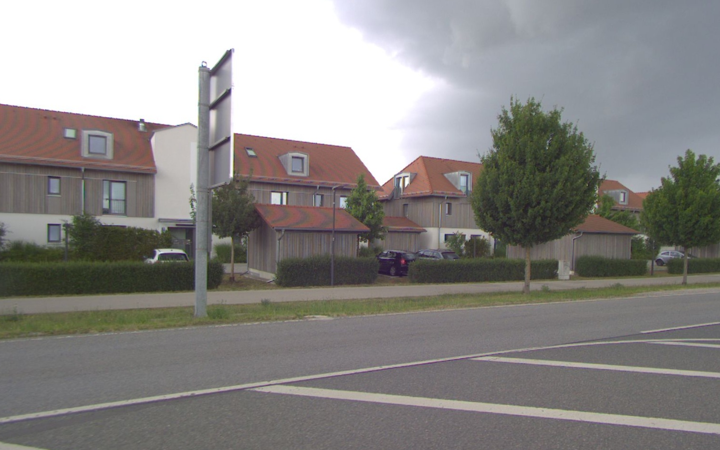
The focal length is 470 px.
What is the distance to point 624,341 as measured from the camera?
714cm

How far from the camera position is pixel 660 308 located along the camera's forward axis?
11.2 metres

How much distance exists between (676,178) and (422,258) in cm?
1397

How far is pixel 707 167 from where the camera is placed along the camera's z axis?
957 inches

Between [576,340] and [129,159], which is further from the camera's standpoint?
[129,159]

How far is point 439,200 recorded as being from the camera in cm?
4434

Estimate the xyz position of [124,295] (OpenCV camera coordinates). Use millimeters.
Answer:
(-7567, 2182, 15009)

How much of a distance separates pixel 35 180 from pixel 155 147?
7.25 m

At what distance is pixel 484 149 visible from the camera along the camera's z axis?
19572mm

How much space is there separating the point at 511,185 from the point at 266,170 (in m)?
22.6

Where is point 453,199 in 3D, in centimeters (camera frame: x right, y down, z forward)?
(899, -234, 4514)

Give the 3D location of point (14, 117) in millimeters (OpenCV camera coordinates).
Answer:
(-22659, -6764, 31045)

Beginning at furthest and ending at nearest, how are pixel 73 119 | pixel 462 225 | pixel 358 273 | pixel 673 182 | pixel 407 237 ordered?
pixel 462 225 → pixel 407 237 → pixel 73 119 → pixel 673 182 → pixel 358 273

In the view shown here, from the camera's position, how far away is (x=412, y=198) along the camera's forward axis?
46318 millimetres

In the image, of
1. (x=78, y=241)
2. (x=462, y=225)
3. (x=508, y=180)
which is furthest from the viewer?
(x=462, y=225)

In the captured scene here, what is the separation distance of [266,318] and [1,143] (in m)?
28.5

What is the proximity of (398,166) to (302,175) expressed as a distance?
53.9 ft

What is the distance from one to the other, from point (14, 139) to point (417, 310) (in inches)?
1186

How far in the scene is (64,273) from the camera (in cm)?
1604

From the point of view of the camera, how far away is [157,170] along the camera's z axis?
32.2 meters

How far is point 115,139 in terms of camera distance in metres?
32.8

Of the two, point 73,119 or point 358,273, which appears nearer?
point 358,273

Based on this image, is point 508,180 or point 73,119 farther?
point 73,119
